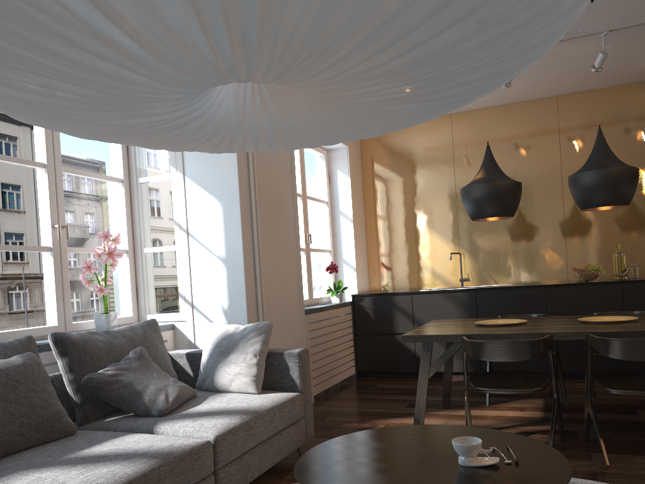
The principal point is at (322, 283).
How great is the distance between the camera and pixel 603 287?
496cm

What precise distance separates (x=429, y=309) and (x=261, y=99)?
4.47 meters

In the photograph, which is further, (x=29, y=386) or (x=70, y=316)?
(x=70, y=316)

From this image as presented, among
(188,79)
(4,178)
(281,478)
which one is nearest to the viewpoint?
(188,79)

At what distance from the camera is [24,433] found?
7.51ft

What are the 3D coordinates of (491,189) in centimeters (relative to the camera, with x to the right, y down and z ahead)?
(112, -62, 368)

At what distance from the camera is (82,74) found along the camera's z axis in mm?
970

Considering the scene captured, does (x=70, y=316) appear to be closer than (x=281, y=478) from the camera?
No

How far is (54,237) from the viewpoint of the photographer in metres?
3.57

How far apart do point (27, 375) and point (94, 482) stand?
0.78m

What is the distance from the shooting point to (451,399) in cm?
465

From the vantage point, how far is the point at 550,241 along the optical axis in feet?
18.9

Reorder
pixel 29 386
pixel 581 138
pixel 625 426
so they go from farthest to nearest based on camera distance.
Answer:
pixel 581 138, pixel 625 426, pixel 29 386

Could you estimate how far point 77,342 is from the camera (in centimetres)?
292

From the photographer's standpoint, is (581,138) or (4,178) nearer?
(581,138)

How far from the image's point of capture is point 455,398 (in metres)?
4.67

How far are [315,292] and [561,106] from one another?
46.2 ft

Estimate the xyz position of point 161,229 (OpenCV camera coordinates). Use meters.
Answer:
(-14.05, -4.73, 48.63)

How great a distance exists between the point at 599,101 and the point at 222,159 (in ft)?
12.9

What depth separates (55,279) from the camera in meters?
3.55

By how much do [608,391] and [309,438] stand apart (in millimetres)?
1689

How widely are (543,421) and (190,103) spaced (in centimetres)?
343

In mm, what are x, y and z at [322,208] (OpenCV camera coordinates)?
(-14, -3332, 24761)
